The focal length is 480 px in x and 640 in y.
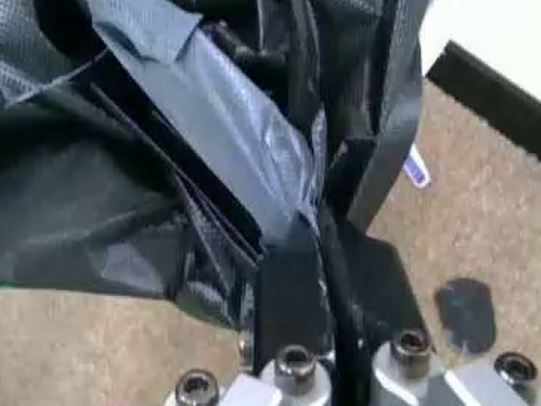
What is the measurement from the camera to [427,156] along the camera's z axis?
0.561 metres

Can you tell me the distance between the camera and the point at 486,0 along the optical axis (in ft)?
1.696

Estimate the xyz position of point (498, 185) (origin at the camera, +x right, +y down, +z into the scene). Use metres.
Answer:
(0.259, -0.015, 0.551)

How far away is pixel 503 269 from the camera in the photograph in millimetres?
515

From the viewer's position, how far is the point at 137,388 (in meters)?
0.436

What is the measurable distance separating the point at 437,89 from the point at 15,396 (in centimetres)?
51.9

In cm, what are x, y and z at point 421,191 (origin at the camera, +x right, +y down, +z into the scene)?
(16.9, -0.9, 54.4)

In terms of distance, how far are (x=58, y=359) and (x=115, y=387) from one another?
0.058 meters

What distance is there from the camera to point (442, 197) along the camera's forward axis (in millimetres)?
543

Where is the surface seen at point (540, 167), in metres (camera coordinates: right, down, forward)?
(0.313, -0.031, 0.563)

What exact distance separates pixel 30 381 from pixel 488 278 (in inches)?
18.07

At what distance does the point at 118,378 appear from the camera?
1.433ft

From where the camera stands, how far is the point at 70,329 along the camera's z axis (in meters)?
0.451

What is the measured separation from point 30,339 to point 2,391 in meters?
0.041

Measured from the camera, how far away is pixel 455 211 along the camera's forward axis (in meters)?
0.536

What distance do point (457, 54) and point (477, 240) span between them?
16.5cm

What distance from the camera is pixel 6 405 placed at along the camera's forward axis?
0.417 meters
